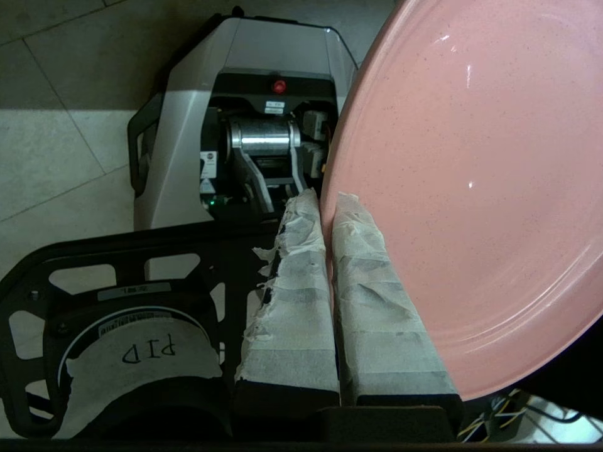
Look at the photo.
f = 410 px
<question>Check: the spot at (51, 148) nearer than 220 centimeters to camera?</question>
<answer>yes</answer>
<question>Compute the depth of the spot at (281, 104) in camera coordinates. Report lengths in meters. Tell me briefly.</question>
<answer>The spot at (281, 104) appears at a camera distance of 0.841 meters.</answer>
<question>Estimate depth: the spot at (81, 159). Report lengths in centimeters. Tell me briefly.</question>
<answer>The distance from the camera to the spot at (81, 159) is 94.1 centimeters.</answer>
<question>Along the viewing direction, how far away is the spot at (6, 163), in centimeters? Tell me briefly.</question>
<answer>The camera sees the spot at (6, 163) at a depth of 87.6 centimeters.</answer>
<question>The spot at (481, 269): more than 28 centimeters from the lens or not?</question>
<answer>no</answer>
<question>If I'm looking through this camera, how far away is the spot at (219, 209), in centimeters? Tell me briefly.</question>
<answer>Relative to the camera, the spot at (219, 209) sits at a depth of 97.6 centimeters.</answer>
